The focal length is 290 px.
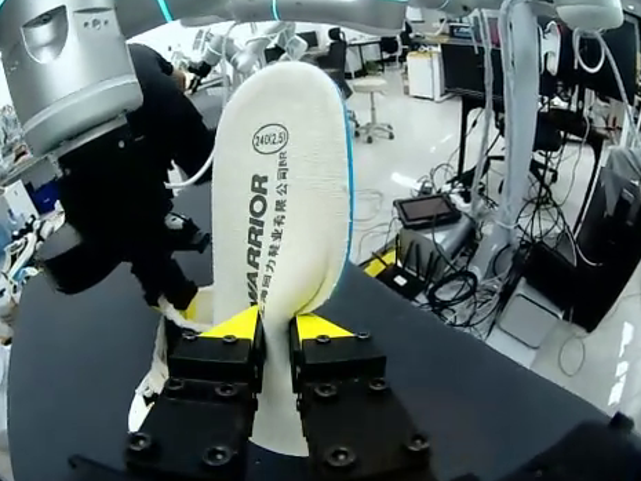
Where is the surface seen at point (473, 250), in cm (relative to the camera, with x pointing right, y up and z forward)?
(70.5, -6.3, 121.2)

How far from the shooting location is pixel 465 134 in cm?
127.1

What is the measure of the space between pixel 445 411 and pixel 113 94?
0.405 m

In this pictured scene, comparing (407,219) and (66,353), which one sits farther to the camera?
(407,219)

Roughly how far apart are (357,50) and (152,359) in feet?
21.009

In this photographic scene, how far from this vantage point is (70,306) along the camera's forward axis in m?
0.422

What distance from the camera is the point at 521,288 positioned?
0.841 m

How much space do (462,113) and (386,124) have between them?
169.0 centimetres

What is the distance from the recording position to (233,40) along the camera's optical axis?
113.7 cm

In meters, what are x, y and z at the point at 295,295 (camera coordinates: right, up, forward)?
(-0.010, -0.022, 0.116)

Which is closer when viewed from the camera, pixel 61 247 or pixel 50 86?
pixel 50 86

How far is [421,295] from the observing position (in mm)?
1164

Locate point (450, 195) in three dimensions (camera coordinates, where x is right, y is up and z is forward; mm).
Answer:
(599, 190, 1235)

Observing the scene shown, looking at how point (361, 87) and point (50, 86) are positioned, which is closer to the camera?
point (50, 86)

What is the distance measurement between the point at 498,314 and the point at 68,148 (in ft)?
4.141

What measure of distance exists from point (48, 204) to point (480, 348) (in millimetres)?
4396

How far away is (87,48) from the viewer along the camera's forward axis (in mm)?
100

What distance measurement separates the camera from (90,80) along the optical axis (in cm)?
10.9

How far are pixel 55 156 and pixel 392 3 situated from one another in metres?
0.573

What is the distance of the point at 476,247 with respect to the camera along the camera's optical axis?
1189 millimetres

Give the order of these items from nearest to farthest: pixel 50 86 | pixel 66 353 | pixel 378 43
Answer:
1. pixel 50 86
2. pixel 66 353
3. pixel 378 43

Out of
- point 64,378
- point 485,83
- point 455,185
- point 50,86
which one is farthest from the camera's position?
point 455,185

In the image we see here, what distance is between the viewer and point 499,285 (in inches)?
40.57
